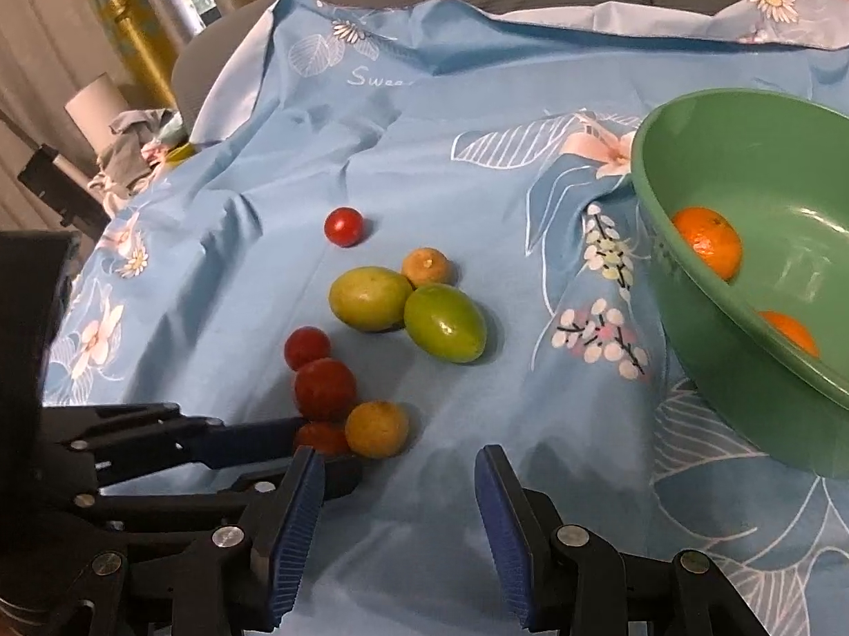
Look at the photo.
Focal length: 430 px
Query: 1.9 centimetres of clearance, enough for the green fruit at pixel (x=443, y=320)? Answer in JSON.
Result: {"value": false}
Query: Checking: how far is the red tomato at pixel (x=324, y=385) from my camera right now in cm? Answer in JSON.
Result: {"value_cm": 19.0}
